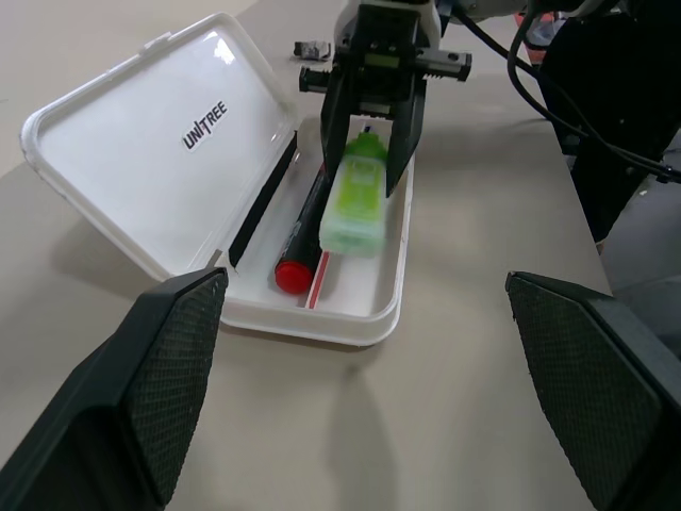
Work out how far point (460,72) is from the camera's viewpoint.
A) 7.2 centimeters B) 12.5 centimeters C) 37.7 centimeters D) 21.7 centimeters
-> D
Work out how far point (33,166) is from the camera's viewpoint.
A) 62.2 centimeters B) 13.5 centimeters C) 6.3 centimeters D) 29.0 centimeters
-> B
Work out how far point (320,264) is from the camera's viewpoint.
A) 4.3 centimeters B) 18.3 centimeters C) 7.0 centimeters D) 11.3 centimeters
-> B
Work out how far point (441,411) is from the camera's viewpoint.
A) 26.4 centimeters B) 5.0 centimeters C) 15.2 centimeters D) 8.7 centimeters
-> C
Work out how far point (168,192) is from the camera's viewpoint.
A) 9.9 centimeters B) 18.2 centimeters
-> B
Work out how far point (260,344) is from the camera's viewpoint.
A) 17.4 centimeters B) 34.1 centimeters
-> A
